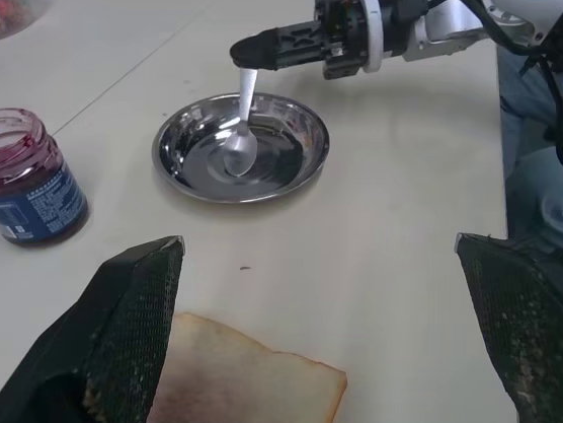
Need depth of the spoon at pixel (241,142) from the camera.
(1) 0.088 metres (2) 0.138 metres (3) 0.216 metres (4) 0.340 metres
4
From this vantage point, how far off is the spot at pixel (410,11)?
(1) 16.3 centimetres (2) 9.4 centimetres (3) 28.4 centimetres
3
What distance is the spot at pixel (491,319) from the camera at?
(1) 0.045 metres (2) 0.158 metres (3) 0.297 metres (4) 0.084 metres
4
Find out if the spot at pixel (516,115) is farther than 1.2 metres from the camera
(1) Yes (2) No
2
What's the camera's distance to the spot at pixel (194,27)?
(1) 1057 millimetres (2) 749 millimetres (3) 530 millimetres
3
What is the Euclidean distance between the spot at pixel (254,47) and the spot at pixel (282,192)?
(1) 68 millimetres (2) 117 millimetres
2
